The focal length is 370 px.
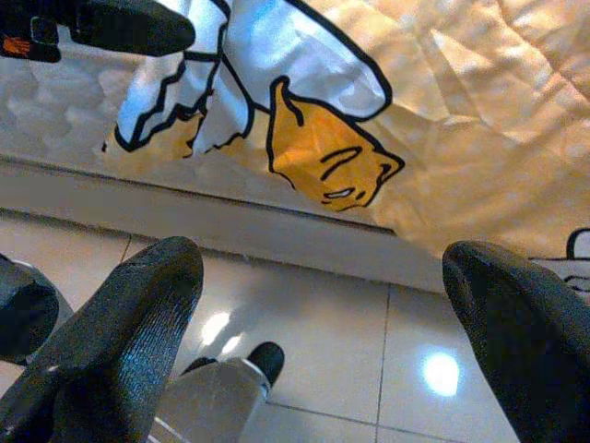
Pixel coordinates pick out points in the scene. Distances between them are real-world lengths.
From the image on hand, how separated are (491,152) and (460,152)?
0.024 metres

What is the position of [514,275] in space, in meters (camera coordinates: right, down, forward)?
(0.044, 0.011, 0.073)

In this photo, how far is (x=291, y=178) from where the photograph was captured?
36.5cm

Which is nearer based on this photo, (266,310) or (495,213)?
(495,213)

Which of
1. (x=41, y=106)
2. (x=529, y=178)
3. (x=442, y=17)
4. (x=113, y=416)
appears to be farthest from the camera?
(x=41, y=106)

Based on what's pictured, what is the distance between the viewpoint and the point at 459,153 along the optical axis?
312mm

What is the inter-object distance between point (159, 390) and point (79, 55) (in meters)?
0.352

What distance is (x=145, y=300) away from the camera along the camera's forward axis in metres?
0.070

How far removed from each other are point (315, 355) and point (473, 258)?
64.7cm

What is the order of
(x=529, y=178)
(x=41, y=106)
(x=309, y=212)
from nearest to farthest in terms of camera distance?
(x=529, y=178)
(x=41, y=106)
(x=309, y=212)

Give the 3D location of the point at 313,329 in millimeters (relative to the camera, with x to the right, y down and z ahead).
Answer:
(37, 207, 703)

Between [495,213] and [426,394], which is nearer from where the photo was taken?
[495,213]

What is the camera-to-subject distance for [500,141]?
11.62 inches

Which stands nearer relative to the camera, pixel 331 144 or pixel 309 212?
pixel 331 144

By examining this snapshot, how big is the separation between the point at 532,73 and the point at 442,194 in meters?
0.127

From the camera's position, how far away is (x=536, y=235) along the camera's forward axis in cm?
36.9

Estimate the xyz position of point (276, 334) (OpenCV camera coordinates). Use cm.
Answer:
(-3.4, 21.7, 69.9)

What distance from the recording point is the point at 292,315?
0.712m

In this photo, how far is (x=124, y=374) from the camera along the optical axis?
6.2 cm

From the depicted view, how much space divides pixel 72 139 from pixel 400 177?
0.387 m

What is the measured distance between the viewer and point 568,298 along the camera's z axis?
67 millimetres

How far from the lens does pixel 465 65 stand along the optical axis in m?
0.262
